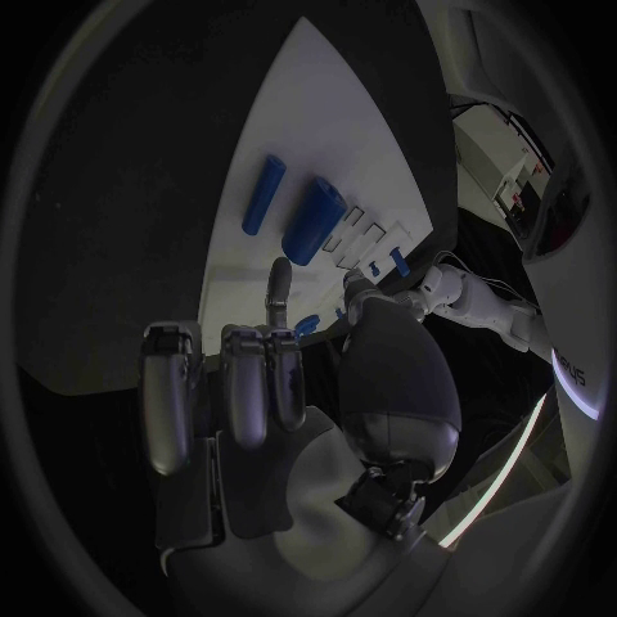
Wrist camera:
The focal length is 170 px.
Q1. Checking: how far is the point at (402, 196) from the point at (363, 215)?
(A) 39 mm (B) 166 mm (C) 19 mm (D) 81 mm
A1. D

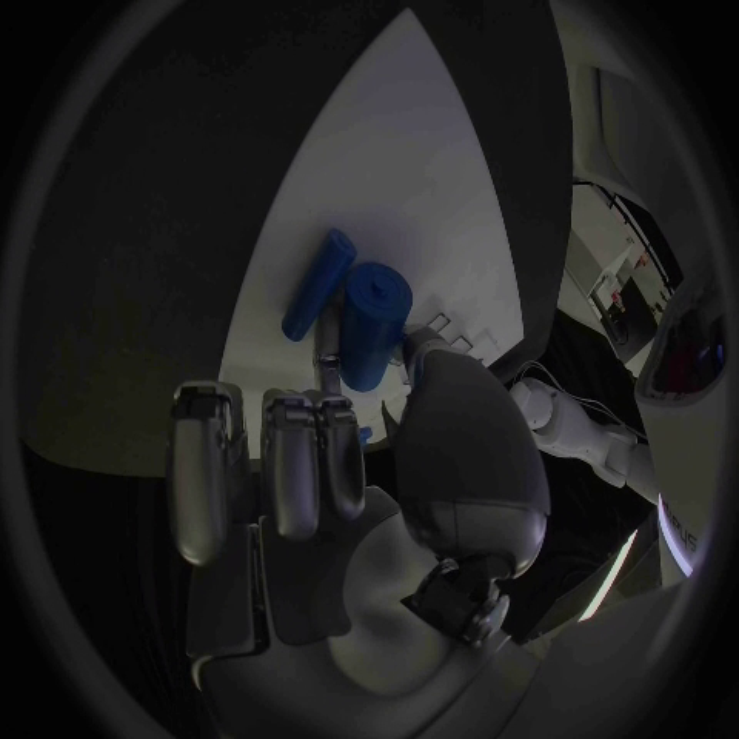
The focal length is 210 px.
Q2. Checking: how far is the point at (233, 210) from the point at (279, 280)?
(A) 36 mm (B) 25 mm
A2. A

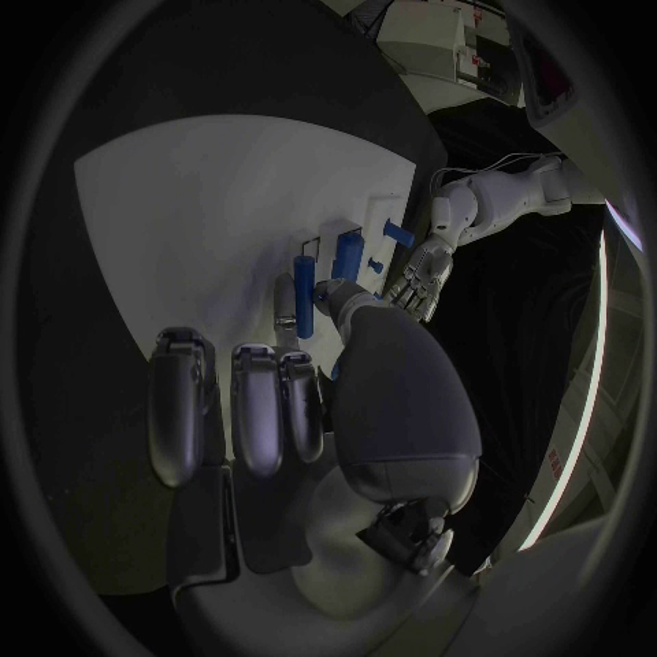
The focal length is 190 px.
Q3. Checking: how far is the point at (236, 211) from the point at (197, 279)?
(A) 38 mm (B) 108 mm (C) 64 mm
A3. A

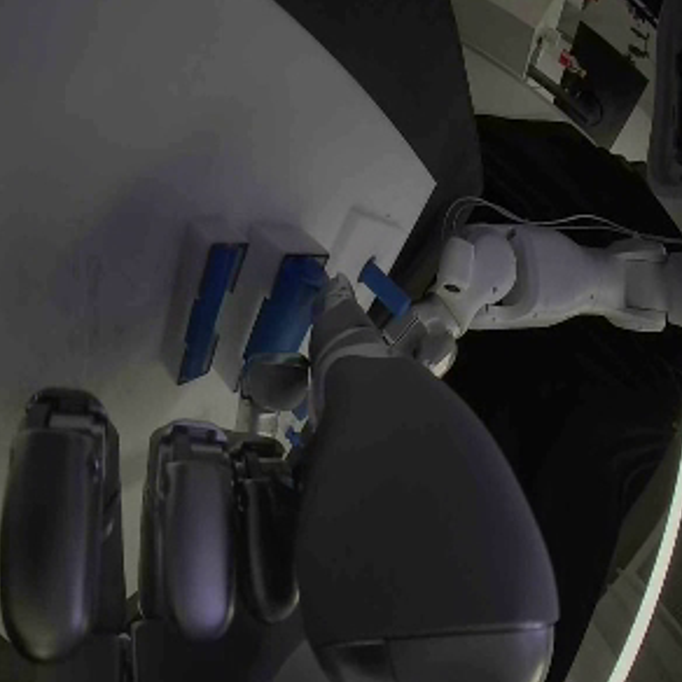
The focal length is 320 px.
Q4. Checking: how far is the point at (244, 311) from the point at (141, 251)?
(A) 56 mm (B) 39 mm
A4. A

